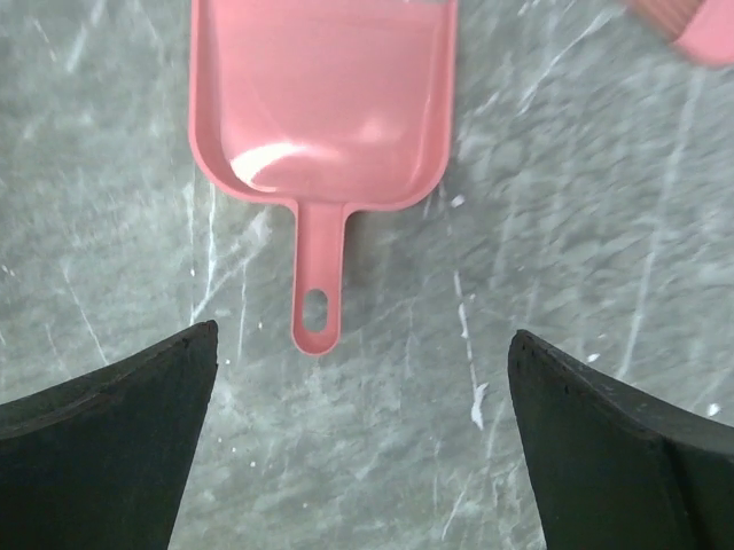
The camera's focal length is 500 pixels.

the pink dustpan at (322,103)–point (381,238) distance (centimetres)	8.6
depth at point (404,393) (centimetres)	31.8
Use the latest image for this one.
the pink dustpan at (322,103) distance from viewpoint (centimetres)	28.9
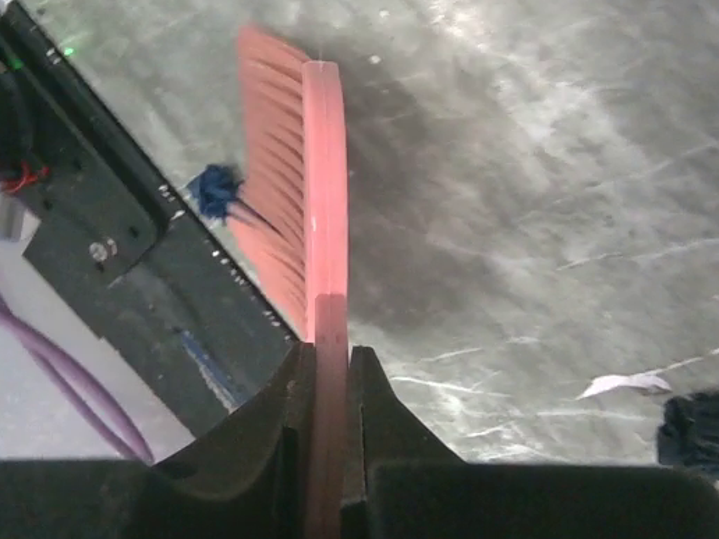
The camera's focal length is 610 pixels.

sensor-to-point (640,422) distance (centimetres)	23.2
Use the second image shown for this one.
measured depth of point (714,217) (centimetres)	18.5
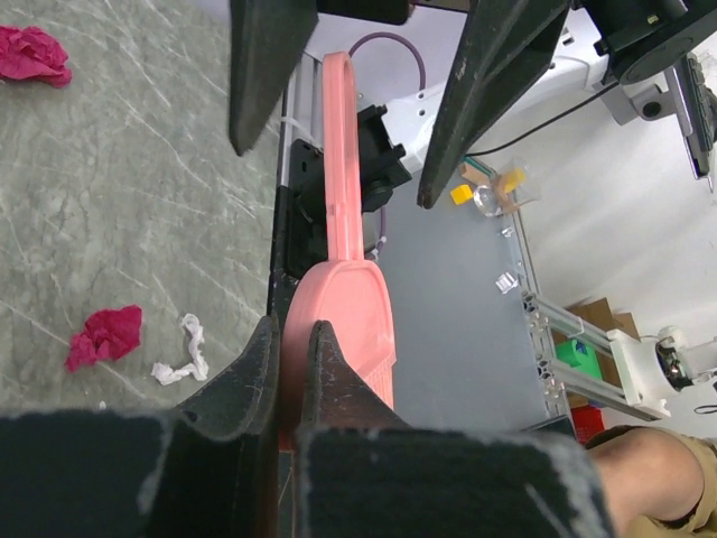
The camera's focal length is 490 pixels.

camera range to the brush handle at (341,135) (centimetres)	17.6
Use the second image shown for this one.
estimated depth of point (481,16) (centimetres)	18.7
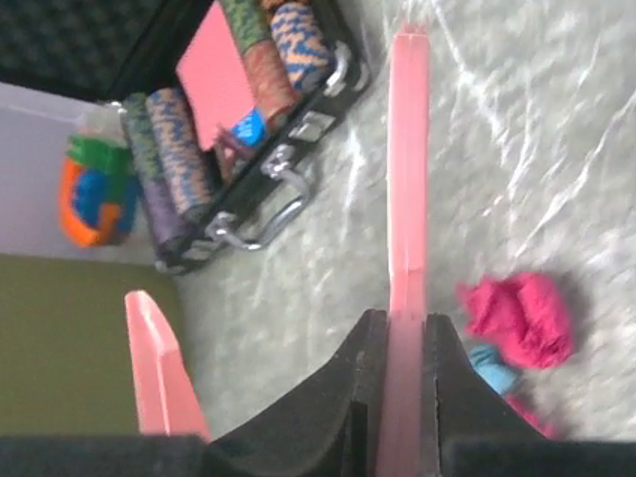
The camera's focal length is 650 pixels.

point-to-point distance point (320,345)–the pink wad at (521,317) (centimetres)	20.7
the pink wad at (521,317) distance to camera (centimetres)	36.0
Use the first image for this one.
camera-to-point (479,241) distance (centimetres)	31.1
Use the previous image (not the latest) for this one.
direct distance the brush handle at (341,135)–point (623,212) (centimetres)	139.8
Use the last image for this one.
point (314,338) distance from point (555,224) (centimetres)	23.5
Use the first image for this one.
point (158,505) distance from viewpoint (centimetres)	11.2
